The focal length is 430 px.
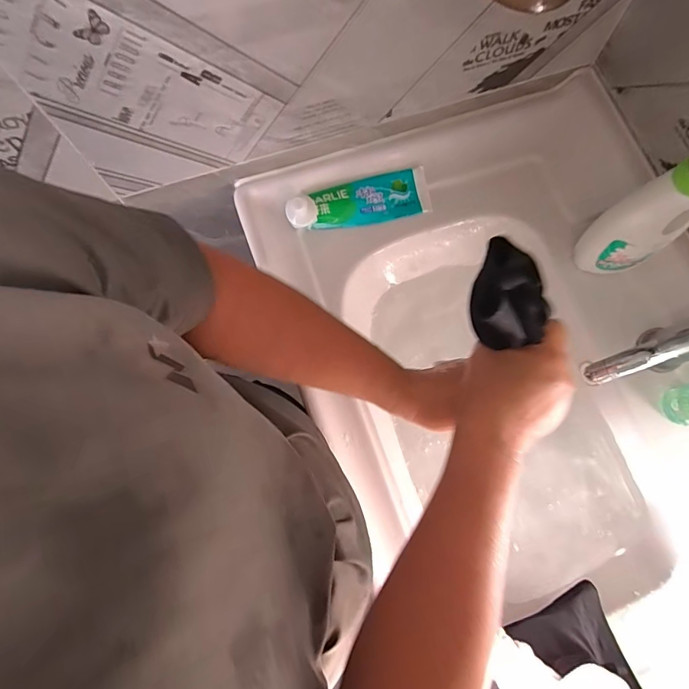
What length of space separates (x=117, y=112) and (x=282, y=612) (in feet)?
1.39

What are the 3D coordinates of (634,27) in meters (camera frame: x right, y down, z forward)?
(0.333, -0.360, 0.488)

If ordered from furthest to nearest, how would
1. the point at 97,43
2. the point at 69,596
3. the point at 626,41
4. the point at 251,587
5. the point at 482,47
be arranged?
the point at 626,41 > the point at 482,47 > the point at 97,43 > the point at 251,587 > the point at 69,596

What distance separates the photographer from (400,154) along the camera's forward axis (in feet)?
1.77

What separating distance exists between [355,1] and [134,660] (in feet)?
1.50

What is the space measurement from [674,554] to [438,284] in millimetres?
413

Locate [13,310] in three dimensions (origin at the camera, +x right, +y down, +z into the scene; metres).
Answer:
(-0.121, -0.012, 0.165)

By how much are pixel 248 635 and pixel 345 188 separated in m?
0.48

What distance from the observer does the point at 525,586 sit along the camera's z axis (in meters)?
0.47

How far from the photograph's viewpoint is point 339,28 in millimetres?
389

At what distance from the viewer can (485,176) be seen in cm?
54.5

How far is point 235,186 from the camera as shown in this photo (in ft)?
1.75

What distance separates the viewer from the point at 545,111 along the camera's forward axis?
21.07 inches

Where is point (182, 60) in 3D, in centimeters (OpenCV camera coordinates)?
(-13.3, -23.4, 37.5)

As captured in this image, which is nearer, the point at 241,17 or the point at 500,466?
the point at 500,466

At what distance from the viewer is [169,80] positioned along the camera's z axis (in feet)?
1.27

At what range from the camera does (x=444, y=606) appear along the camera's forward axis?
24.8 centimetres

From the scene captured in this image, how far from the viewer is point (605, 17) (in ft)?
1.54

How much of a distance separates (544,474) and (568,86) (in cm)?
49.7

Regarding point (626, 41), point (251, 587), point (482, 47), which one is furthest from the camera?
point (626, 41)

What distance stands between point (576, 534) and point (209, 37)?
635 millimetres

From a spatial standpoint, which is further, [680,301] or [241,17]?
[680,301]

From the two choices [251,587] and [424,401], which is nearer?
[251,587]
